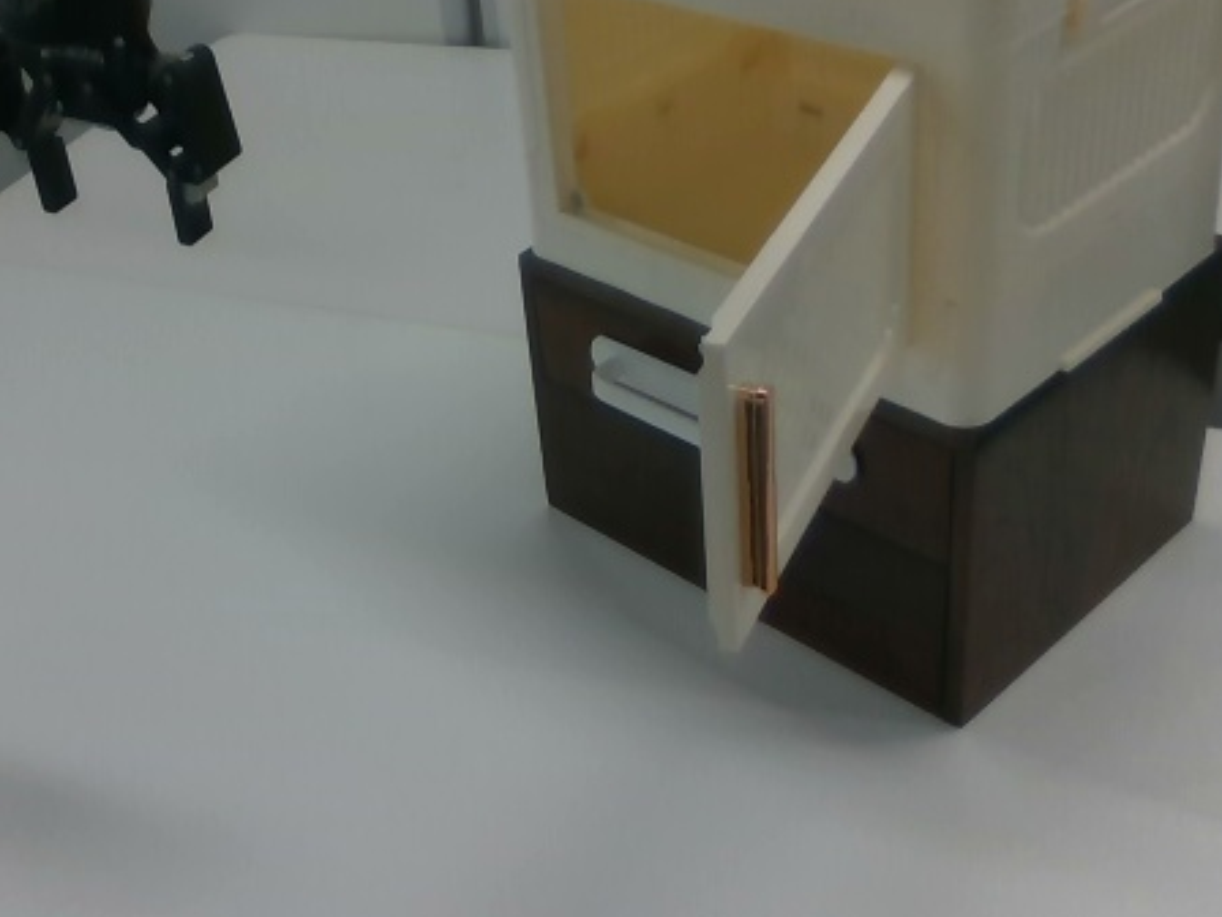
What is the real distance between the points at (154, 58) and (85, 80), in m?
0.036
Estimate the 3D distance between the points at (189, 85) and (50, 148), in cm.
12.6
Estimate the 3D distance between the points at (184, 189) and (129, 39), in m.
0.081
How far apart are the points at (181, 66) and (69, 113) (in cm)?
8.3
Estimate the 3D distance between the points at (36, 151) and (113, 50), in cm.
10.2
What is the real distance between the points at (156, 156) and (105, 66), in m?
0.050
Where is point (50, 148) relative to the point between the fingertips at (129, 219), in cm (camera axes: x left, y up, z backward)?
4.2, 3.8, 0.1
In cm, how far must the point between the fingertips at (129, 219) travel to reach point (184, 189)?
5.9
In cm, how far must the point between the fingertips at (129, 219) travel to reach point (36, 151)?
6.0
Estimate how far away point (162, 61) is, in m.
0.794
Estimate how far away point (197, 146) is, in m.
0.804
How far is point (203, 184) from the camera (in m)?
0.839
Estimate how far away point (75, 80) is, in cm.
82.2
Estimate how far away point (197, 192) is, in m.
0.835
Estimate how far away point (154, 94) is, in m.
0.834
